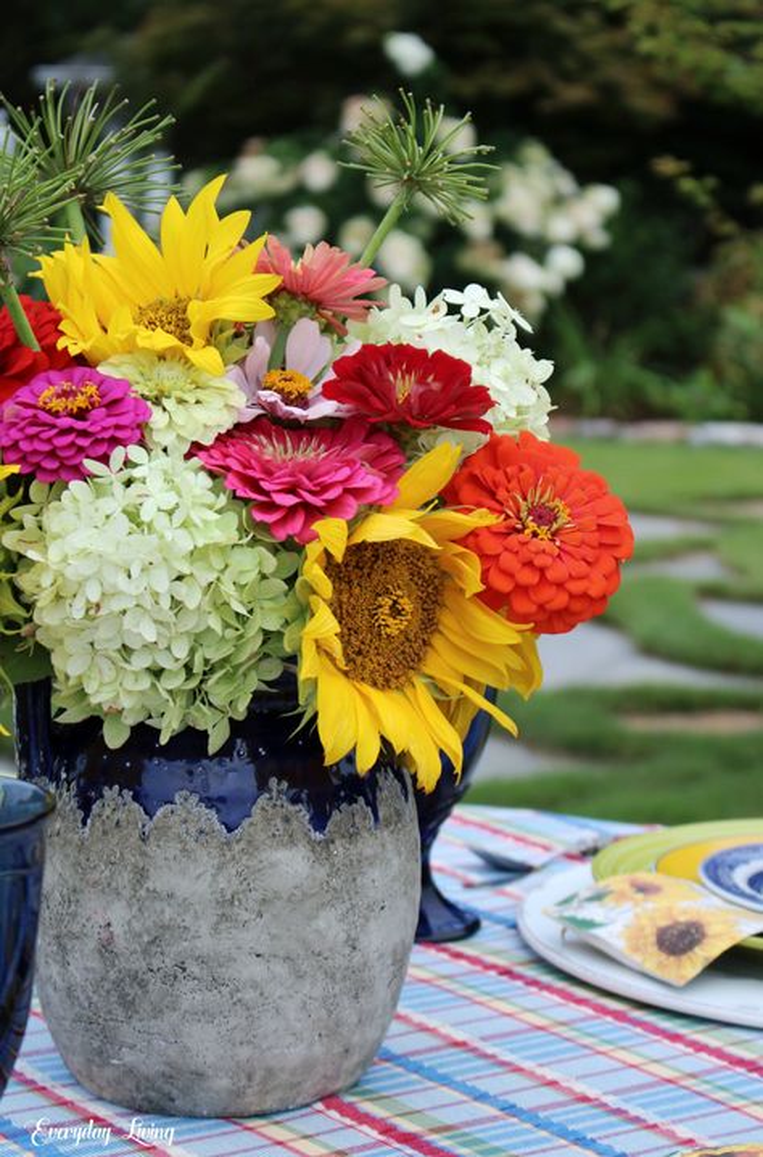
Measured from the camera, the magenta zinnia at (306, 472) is 1.22 m away.
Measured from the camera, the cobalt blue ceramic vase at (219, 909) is 1.23 m away.
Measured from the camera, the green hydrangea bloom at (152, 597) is 1.19 m away.
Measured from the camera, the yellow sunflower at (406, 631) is 1.25 m away.
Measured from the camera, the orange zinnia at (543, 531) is 1.24 m away.
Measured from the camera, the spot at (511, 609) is 1.24 m away.
